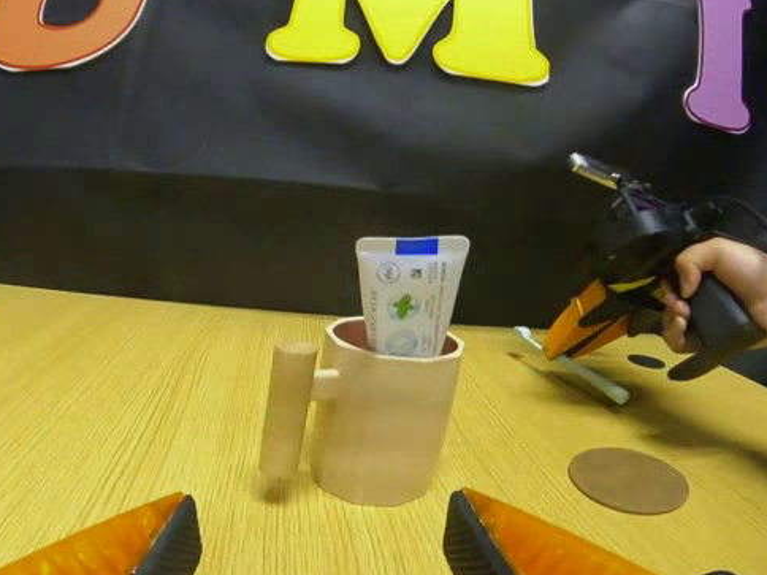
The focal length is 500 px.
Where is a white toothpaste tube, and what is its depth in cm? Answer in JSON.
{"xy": [411, 290], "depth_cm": 20.8}
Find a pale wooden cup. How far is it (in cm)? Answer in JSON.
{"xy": [385, 420], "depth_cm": 22.7}
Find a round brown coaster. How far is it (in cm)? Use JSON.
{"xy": [628, 482], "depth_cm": 26.4}
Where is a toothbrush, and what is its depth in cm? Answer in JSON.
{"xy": [588, 376], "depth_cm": 42.7}
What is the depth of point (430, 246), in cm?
20.1
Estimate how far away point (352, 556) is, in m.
0.194
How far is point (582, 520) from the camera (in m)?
0.226
